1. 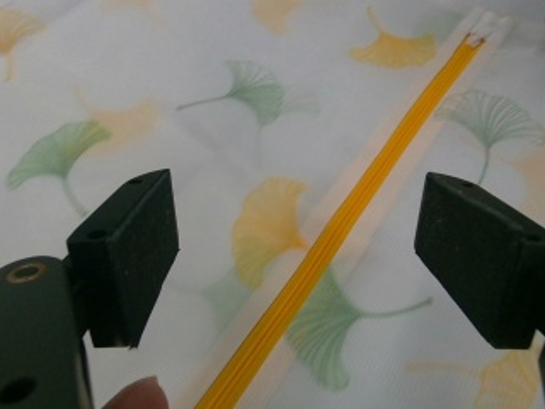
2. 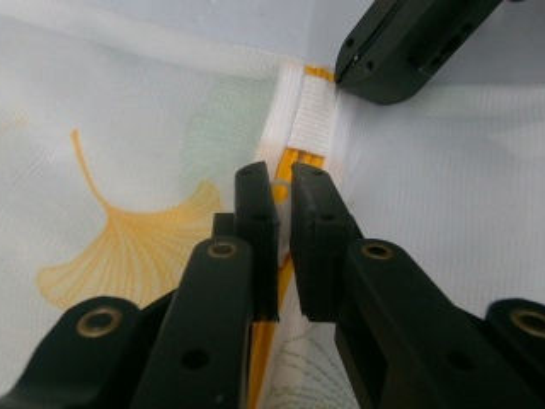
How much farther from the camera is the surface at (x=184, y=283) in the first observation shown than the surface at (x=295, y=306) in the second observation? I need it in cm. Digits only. 6.2
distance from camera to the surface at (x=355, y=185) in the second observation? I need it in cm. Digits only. 11.8
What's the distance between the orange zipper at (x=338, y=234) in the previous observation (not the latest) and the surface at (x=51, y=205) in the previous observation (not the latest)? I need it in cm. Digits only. 14.1
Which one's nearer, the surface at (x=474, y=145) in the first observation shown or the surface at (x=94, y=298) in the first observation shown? surface at (x=94, y=298) in the first observation shown
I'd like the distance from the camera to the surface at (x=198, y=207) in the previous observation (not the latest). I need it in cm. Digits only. 18.1
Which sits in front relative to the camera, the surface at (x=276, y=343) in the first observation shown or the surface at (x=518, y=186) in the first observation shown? surface at (x=276, y=343) in the first observation shown
